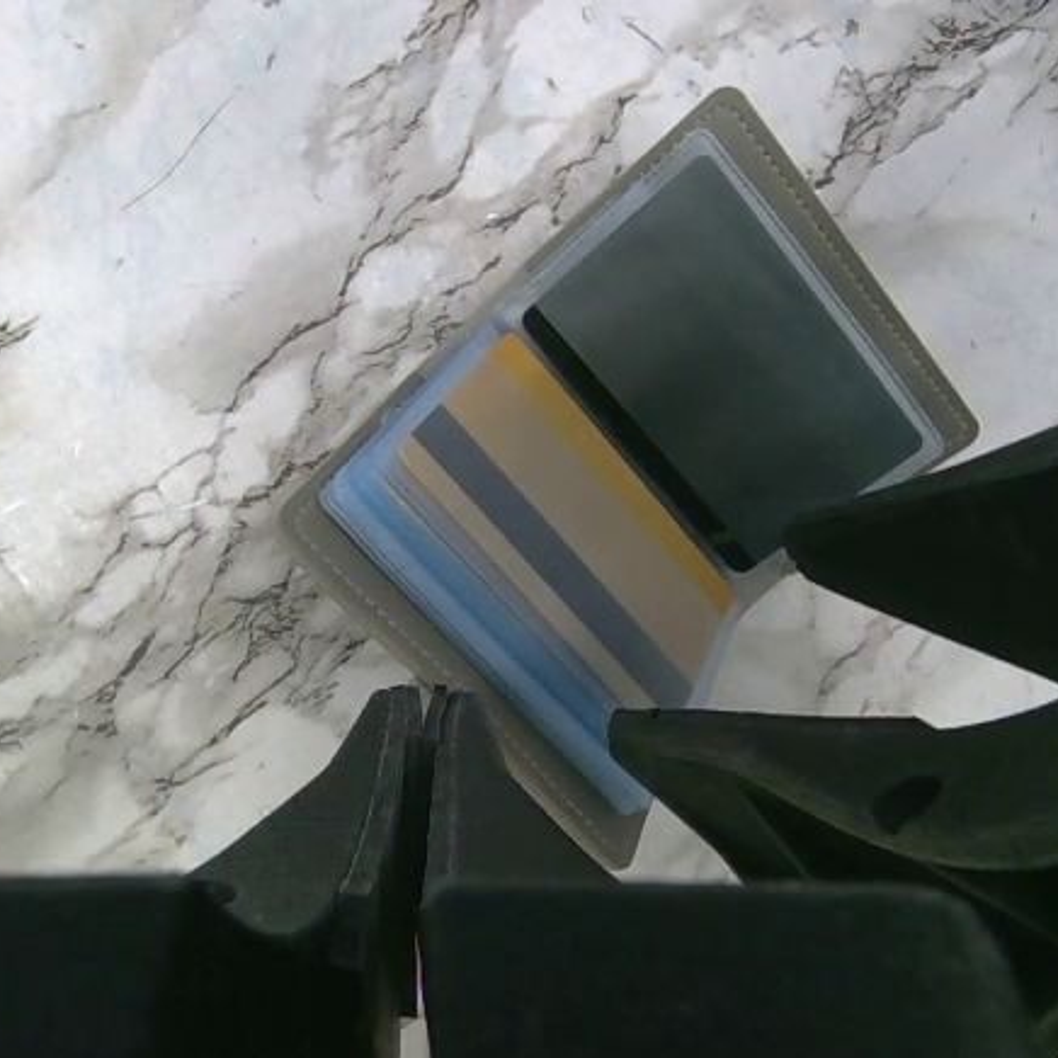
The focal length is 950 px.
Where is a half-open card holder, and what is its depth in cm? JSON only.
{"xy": [554, 520], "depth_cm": 20.3}
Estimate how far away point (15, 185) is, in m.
0.204
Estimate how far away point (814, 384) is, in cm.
21.9
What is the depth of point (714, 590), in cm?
22.8
